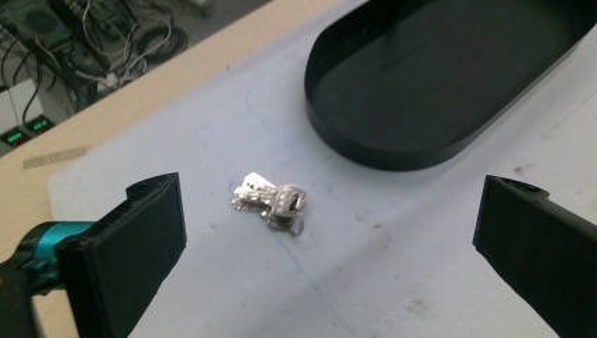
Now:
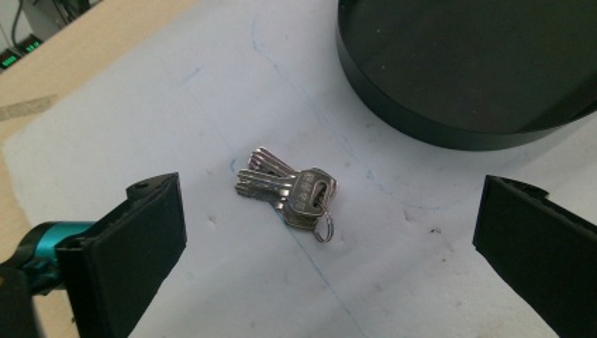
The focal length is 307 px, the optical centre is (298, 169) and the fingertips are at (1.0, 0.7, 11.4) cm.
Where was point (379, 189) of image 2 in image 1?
[337, 200]
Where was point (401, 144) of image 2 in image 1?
[351, 169]
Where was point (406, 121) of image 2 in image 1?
[355, 152]
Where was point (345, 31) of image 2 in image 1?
[311, 97]
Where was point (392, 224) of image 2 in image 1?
[347, 223]
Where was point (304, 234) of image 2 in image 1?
[283, 233]
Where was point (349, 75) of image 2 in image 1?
[315, 124]
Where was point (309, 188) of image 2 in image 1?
[286, 197]
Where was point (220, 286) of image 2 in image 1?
[217, 276]
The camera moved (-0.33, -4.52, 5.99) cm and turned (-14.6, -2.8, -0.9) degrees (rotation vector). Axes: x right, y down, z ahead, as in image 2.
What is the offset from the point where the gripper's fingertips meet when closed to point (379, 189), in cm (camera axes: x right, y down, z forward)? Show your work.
Same point in image 1: (337, 200)
Lens distortion: small
Without the rotation = (337, 200) rotated by (14.6, 2.8, 0.9) degrees = (353, 122)
Disparity in y = 122 - 189 = -67 px
Pixels from centre = 122 - 169 = -47 px
Depth = (focal length × move down - pixels from centre × move ahead) / disparity = (307 × (-4.52) - (-47) × 5.99) / (-67) = (-1387.64 - (-281.53)) / (-67) = -1106.11 / (-67) = 16.5 cm
Right of the camera = (x - centre x) × depth / focal length = (379 - 298) × 16.5 / 307 = 4.4 cm
Down from the camera = (y - centre y) × depth / focal length = (189 - 169) × 16.5 / 307 = 1.1 cm
Offset = (right, down, depth) - fingertips = (4.4, 1.1, 16.5) - (1.0, 0.7, 11.4) = (3.4, 0.4, 5.1) cm
Would closing now pinch that exact spot? no
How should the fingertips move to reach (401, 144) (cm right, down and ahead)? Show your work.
Same point in image 1: (351, 169)
Lens distortion: small
Without the rotation = (351, 169) rotated by (14.6, 2.8, 0.9) degrees = (369, 90)
Disparity in y = 90 - 144 = -54 px
Pixels from centre = 90 - 169 = -79 px
Depth = (focal length × move down - pixels from centre × move ahead) / disparity = (307 × (-4.52) - (-79) × 5.99) / (-54) = (-1387.64 - (-473.21)) / (-54) = -914.43 / (-54) = 16.9 cm
Right of the camera = (x - centre x) × depth / focal length = (401 - 298) × 16.9 / 307 = 5.7 cm
Down from the camera = (y - centre y) × depth / focal length = (144 - 169) × 16.9 / 307 = -1.4 cm
Offset = (right, down, depth) - fingertips = (5.7, -1.4, 16.9) - (1.0, 0.7, 11.4) = (4.7, -2.1, 5.5) cm
Would closing now pinch that exact spot? no
